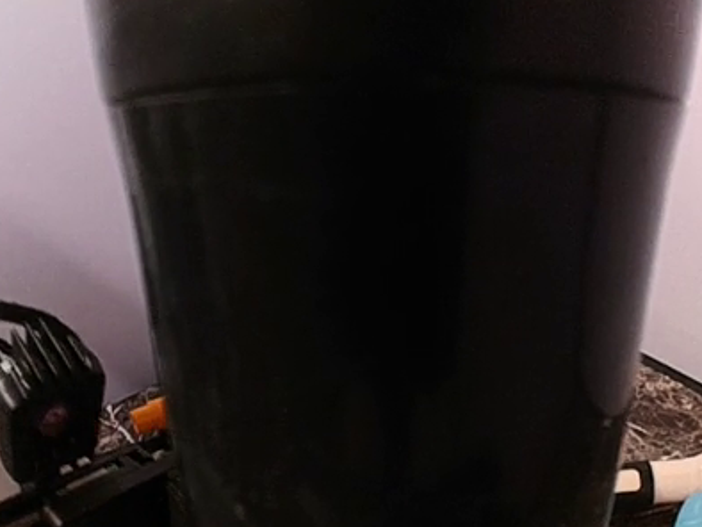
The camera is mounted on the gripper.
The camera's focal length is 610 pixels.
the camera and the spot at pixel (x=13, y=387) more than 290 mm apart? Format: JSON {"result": false}
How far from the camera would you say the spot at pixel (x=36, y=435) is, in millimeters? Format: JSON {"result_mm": 170}
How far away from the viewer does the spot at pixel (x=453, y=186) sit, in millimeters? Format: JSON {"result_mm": 45}
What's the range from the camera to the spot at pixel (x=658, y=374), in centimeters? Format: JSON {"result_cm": 56.2}
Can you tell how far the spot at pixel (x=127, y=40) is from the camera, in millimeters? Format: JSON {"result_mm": 49}
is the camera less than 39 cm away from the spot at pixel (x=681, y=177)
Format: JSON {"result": false}
